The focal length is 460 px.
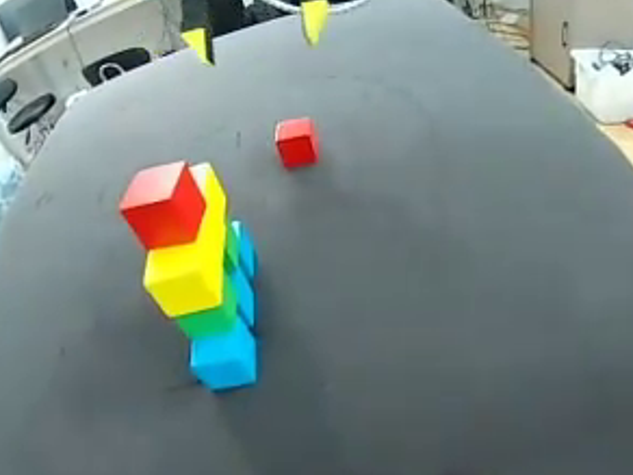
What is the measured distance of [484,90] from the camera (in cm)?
44.2

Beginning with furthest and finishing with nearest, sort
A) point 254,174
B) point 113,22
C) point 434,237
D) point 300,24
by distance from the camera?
1. point 113,22
2. point 300,24
3. point 254,174
4. point 434,237

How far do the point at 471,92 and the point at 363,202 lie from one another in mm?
201

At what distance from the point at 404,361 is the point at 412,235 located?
3.94 inches

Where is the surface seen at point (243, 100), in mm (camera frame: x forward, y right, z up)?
(529, -86, 167)

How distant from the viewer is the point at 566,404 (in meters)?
0.21

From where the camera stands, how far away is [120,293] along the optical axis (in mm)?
344

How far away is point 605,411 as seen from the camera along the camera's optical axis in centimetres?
19.8

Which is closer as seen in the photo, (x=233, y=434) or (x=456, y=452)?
(x=456, y=452)

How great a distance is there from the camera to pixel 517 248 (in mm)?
289

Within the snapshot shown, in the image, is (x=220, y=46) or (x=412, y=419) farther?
(x=220, y=46)

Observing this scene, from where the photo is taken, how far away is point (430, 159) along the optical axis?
1.225ft

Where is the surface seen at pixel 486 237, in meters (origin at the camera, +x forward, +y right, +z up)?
(0.301, 0.117, 0.003)

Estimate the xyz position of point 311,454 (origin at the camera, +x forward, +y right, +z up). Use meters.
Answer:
(0.221, -0.003, -0.113)

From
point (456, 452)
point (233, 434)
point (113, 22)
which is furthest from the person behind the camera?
point (113, 22)

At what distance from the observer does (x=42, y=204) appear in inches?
19.69

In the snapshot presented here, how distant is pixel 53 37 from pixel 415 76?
8.240 ft

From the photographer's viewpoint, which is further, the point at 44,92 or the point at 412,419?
the point at 44,92

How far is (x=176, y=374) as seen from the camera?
10.89 inches

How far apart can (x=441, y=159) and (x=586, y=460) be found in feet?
0.85

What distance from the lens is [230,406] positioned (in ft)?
0.82

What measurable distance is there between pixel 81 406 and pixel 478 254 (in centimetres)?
29.4

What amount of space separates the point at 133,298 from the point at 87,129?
0.42 meters
